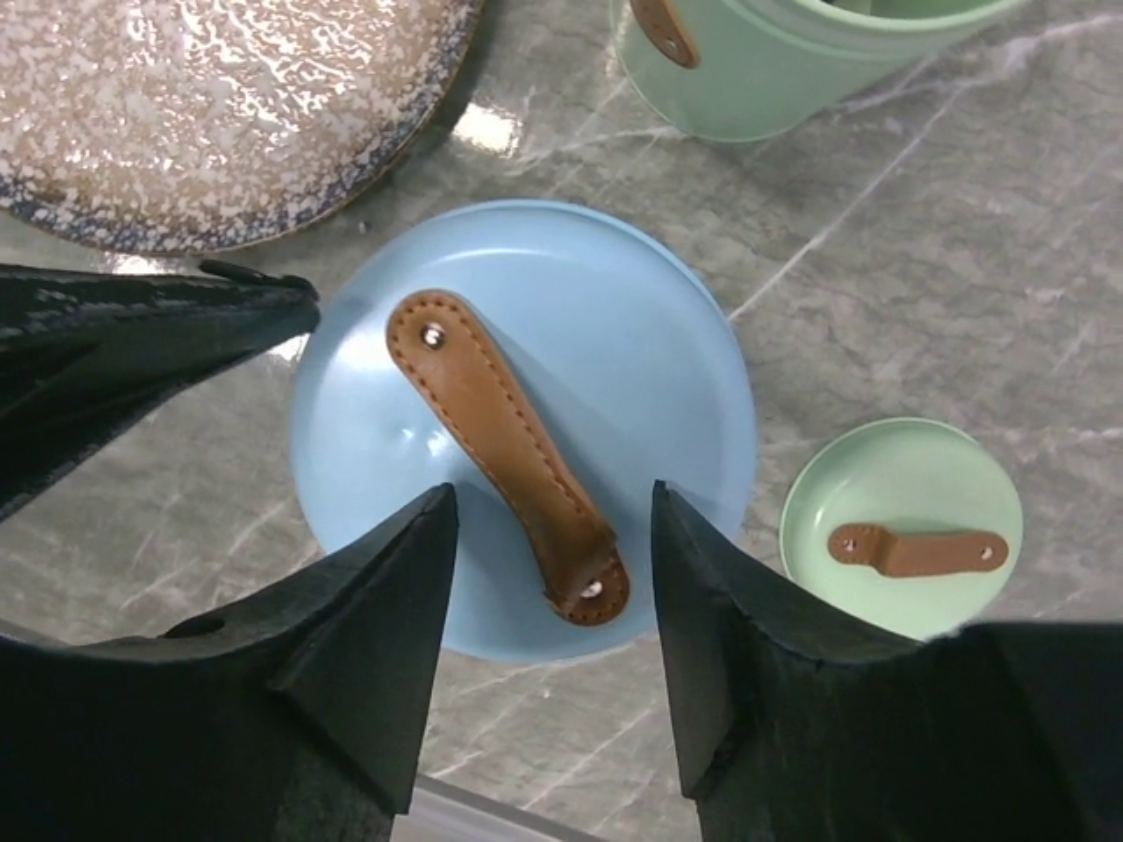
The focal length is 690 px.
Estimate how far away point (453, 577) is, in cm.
15.7
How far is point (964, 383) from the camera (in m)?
0.32
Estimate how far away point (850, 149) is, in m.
0.29
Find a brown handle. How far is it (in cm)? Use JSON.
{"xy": [511, 456], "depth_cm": 13.9}
